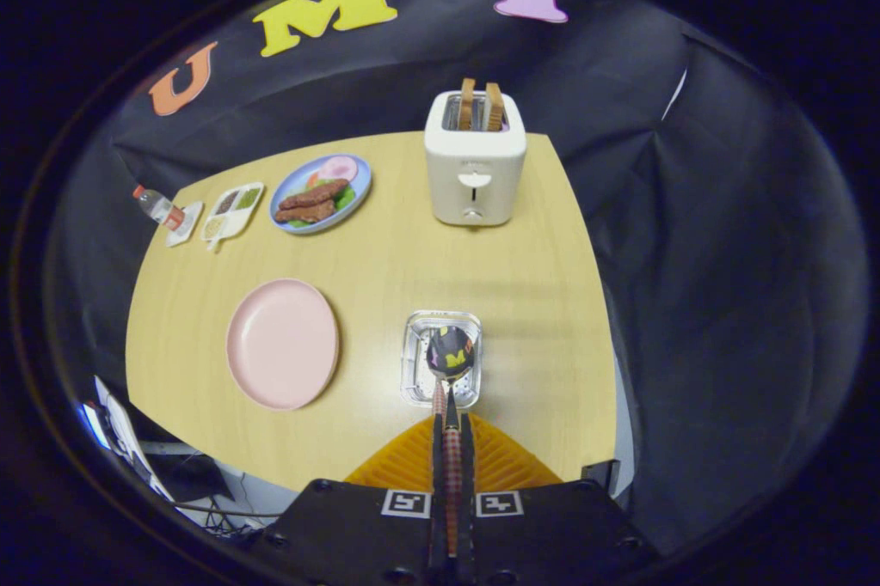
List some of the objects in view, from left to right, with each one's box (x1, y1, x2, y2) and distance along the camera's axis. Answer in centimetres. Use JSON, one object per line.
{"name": "pink plate", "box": [226, 278, 339, 410], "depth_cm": 33.8}
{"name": "blue plate", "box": [269, 154, 372, 235], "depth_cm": 43.3}
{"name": "cooked meat", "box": [274, 199, 335, 223], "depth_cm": 38.6}
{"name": "cooked meat", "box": [278, 179, 348, 211], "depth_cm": 39.5}
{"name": "white toaster", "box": [424, 91, 526, 226], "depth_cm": 29.1}
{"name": "bread slice", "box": [486, 82, 504, 131], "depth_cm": 25.8}

